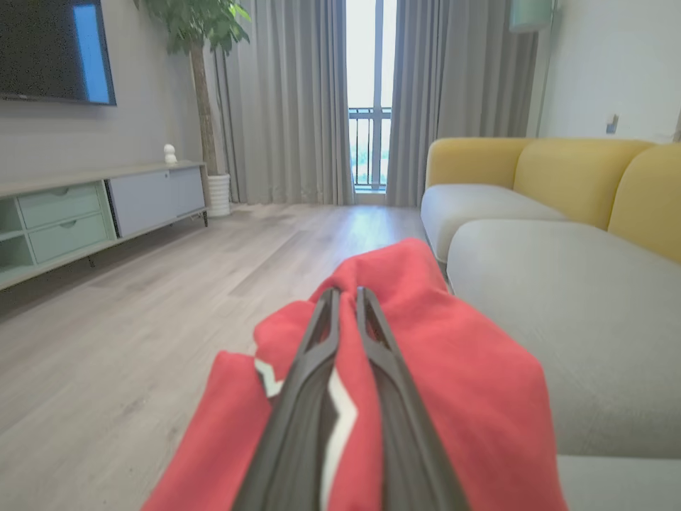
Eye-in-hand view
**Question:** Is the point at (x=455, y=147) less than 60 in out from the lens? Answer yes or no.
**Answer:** no

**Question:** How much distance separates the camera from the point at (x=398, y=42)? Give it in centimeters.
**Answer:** Approximately 316 cm.

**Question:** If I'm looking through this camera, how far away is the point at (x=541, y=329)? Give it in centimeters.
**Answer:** Around 63 cm.

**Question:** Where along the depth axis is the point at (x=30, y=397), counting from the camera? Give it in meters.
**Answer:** Its depth is about 0.93 m.

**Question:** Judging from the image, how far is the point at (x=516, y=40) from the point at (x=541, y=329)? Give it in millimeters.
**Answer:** Estimated: 3319 mm.

